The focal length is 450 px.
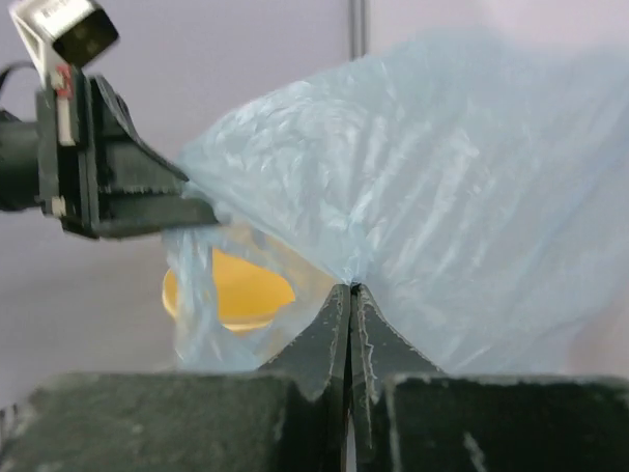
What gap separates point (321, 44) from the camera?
2.813 feet

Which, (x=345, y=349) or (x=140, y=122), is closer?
(x=345, y=349)

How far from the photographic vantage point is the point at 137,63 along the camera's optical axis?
2.282 ft

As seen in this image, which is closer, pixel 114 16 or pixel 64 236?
pixel 114 16

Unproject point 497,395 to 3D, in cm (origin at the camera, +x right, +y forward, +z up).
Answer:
(1.3, 3.1, -1.2)

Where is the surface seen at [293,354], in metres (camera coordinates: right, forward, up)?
(-0.004, 0.087, -0.023)

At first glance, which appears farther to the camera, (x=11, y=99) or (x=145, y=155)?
(x=11, y=99)

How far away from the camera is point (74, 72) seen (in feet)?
0.90

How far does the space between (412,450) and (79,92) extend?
30.3cm

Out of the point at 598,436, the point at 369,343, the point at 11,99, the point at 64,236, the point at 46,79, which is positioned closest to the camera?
the point at 598,436

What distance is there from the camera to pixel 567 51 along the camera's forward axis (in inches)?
22.33

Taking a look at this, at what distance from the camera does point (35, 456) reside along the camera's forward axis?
0.102ft

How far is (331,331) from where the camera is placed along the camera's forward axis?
0.10 meters

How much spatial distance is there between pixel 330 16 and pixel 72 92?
686 mm

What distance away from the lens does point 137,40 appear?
26.99 inches

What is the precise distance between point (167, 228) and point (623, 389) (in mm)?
278

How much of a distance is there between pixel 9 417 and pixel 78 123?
2.253 feet

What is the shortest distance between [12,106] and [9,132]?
0.44 metres

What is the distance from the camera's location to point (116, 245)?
77.0cm

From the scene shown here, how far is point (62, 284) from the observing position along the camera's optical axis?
0.74 meters

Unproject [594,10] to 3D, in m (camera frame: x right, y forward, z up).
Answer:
(0.346, 0.524, 0.279)

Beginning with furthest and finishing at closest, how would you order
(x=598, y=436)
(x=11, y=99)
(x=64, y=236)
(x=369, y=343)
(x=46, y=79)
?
(x=64, y=236) → (x=11, y=99) → (x=46, y=79) → (x=369, y=343) → (x=598, y=436)
